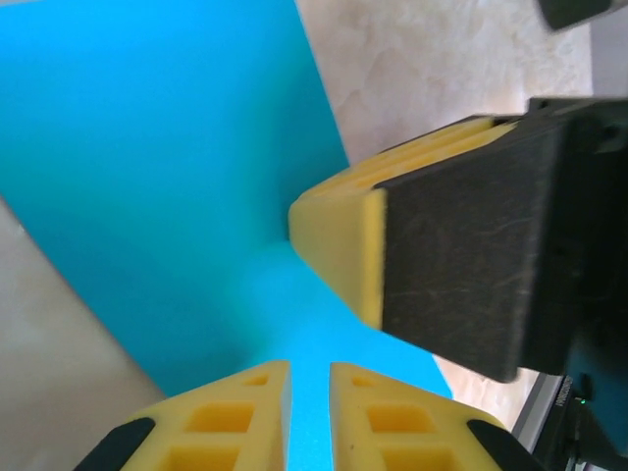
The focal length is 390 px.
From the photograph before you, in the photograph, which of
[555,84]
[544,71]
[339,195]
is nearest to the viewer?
[339,195]

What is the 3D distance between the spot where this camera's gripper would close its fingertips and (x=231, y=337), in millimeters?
27

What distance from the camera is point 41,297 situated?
7.6cm

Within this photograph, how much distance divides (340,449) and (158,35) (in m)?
0.099

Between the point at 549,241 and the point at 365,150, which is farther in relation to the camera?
the point at 365,150

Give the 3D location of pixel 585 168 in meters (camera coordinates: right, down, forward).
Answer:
(0.050, -0.013, 0.069)

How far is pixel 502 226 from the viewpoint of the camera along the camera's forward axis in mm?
71

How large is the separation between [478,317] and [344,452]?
0.122 feet

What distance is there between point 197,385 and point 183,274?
0.030 metres

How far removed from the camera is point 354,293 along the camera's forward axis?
87 mm

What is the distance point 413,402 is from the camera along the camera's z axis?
7.0 centimetres

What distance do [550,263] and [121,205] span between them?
91 mm

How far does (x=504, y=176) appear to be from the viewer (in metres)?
0.068

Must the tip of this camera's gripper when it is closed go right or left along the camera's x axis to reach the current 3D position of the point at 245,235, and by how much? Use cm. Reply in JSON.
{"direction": "left", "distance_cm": 1.8}

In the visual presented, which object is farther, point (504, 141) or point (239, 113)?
point (239, 113)

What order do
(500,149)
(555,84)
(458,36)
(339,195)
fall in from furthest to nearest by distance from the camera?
(555,84)
(458,36)
(339,195)
(500,149)

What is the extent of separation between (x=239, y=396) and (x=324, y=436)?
0.254ft

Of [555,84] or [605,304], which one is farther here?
[555,84]

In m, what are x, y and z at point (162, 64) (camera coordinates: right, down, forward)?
(-0.035, -0.042, 0.091)

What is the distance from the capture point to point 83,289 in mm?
81

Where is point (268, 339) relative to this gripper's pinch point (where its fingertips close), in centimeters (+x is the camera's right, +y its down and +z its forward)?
(-1.3, -0.4, 2.2)

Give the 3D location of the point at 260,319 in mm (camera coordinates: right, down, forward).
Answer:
(-14, 24, 114)

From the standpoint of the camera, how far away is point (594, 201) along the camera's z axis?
70 millimetres

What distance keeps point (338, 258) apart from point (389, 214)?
20mm

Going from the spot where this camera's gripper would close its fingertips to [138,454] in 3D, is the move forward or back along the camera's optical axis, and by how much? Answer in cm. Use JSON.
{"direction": "back", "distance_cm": 3.9}

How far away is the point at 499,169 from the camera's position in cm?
6.8

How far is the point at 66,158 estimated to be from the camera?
7.8cm
